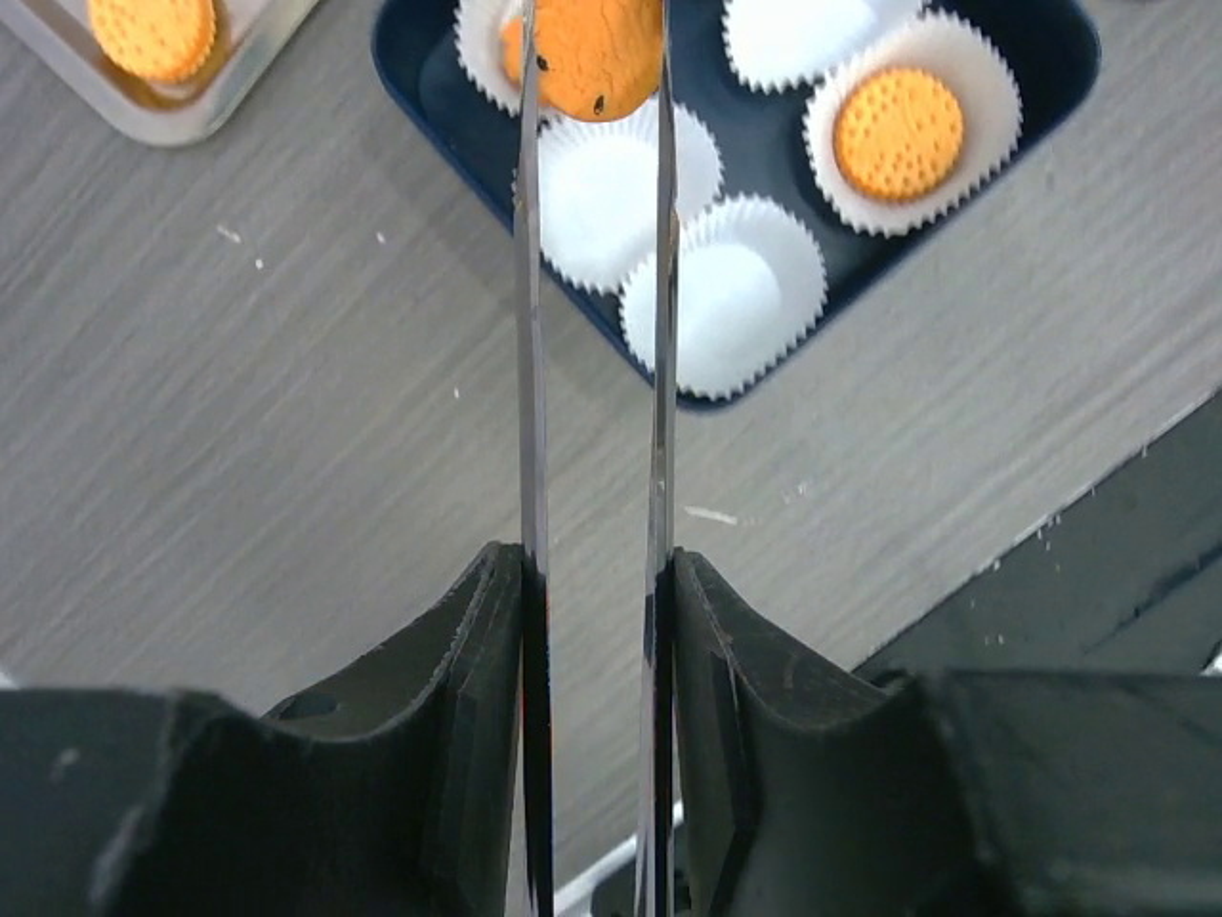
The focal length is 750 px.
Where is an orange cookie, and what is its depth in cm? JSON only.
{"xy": [902, 134], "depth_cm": 28.7}
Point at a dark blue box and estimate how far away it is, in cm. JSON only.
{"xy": [1041, 115], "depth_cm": 26.2}
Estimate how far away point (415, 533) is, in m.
0.346
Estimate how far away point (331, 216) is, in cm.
31.8
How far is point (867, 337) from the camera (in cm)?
31.7
